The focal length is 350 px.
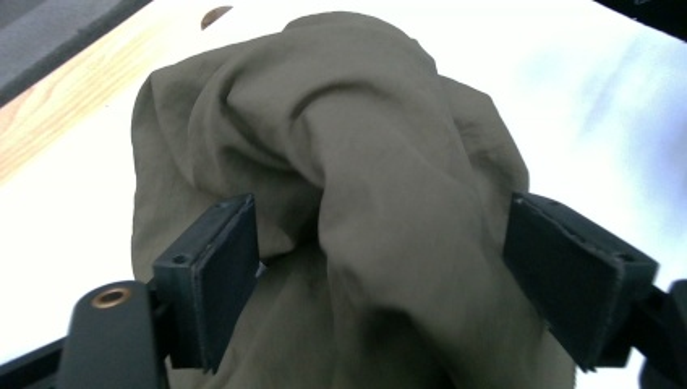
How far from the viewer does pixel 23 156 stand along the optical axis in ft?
0.99

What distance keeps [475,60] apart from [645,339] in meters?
0.32

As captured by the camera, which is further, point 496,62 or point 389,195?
point 496,62

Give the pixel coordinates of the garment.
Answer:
[365,162]

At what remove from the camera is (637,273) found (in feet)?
0.21

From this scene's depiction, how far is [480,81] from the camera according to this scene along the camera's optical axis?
0.32m

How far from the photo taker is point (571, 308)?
0.07m

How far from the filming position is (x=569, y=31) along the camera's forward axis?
345 mm

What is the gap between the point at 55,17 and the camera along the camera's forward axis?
1.13 meters

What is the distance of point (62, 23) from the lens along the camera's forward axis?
3.679ft

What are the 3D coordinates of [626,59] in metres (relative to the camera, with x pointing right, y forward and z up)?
(0.271, 0.332, 0.128)

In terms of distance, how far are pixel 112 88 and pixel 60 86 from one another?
0.05 metres

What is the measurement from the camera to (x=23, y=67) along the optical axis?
105.5cm

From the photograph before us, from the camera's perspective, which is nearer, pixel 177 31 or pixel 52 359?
pixel 52 359

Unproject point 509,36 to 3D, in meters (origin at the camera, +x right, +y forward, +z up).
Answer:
(0.165, 0.342, 0.154)

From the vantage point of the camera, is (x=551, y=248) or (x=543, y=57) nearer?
(x=551, y=248)

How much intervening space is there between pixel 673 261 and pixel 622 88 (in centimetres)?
16.0

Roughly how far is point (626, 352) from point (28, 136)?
423 mm
